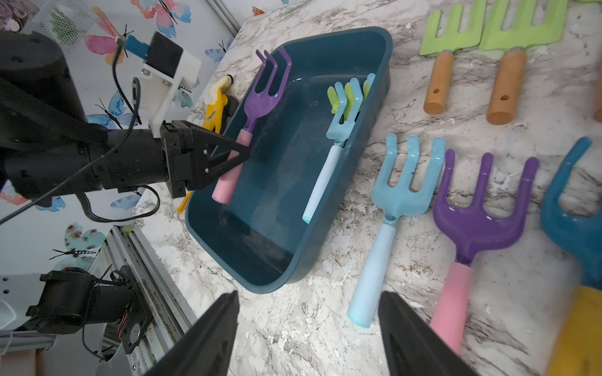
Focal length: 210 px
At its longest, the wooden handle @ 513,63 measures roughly 8 centimeters.
